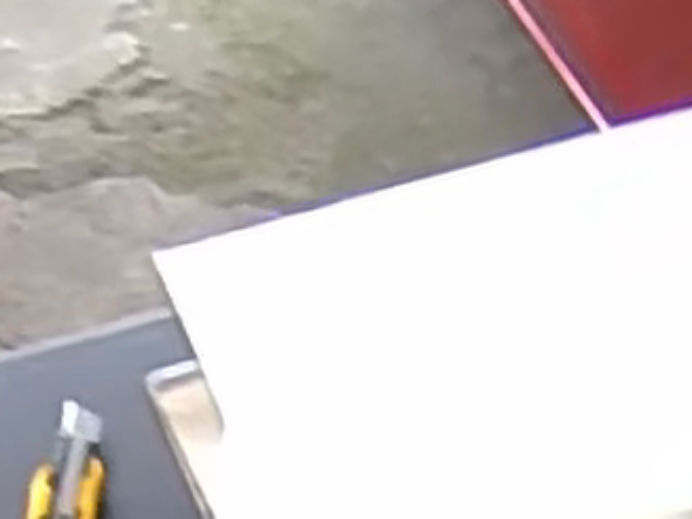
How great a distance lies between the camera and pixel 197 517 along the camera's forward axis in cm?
78.4

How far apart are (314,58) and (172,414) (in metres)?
1.467

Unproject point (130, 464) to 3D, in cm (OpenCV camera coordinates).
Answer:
(-10.8, 10.2, 81.0)

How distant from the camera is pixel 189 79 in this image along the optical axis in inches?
88.91

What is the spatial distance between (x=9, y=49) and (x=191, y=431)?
1.626 m

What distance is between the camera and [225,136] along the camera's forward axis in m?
2.200

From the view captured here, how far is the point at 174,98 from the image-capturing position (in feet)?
7.367

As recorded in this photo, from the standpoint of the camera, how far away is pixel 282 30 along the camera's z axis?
2.245m

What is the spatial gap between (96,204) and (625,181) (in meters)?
1.261

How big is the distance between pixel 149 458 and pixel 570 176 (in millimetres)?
307

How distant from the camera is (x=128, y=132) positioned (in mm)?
2216

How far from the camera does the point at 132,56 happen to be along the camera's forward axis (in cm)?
229.3

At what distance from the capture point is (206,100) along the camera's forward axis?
7.269ft

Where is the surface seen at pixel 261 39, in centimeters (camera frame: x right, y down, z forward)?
(-11.8, -30.7, 228.4)

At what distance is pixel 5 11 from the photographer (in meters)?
2.400

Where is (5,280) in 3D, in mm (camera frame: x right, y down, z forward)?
(-420, 26, 2014)
